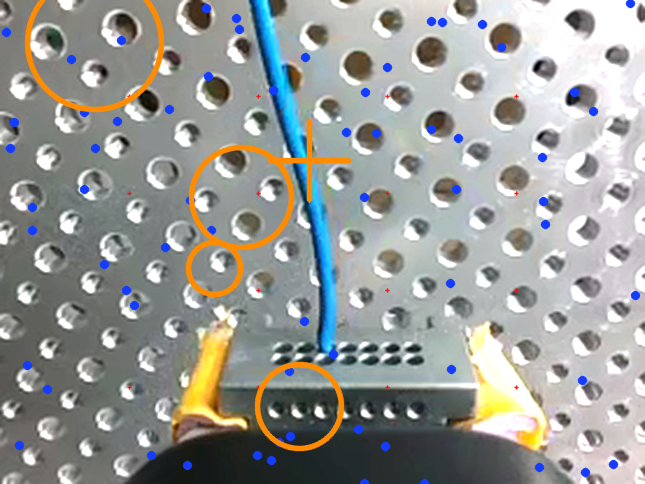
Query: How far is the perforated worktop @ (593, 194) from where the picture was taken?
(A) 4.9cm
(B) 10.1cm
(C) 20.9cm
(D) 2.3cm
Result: (C) 20.9cm
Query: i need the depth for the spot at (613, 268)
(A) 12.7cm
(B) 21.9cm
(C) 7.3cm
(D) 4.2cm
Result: (B) 21.9cm
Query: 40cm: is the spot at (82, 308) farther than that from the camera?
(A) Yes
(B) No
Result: (B) No
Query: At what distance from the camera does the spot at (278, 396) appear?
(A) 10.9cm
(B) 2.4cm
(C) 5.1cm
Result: (A) 10.9cm
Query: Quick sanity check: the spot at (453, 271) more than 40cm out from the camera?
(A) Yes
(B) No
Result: (B) No
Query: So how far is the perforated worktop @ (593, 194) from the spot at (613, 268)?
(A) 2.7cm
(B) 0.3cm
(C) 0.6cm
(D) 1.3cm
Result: (A) 2.7cm
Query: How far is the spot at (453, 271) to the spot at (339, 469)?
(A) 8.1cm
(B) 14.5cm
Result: (B) 14.5cm
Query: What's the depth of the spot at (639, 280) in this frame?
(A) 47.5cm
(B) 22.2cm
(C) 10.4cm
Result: (B) 22.2cm
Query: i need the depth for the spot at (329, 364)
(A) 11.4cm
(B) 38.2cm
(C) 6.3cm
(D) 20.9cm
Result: (A) 11.4cm
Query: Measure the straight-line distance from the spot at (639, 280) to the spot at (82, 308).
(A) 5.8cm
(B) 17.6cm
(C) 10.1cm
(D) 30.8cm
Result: (B) 17.6cm
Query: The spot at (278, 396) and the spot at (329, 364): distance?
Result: 1.1cm
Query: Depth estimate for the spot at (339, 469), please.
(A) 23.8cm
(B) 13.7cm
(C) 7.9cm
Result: (C) 7.9cm
